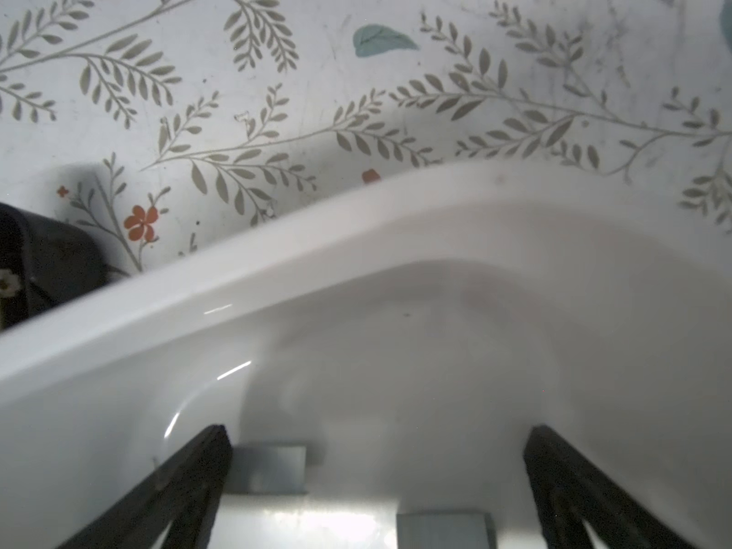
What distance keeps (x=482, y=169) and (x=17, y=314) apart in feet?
0.471

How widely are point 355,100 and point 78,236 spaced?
0.104m

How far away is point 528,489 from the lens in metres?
0.097

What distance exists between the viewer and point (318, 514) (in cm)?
10.4

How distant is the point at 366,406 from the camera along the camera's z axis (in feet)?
0.336

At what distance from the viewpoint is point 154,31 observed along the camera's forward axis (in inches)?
4.57

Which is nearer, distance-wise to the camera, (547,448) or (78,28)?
(547,448)

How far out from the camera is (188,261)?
113mm

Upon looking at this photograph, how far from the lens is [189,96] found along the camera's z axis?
0.375 feet

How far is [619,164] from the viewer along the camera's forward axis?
0.100 meters

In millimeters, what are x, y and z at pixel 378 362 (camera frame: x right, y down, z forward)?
(4, 27, 102)

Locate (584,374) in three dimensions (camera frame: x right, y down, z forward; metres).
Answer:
(0.071, 0.030, 0.097)

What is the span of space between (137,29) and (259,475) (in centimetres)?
15.7

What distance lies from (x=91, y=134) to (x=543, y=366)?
0.583ft

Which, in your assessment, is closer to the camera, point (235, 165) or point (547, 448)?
point (547, 448)

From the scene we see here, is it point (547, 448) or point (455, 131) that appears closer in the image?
point (547, 448)

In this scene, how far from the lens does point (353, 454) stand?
10.3 centimetres
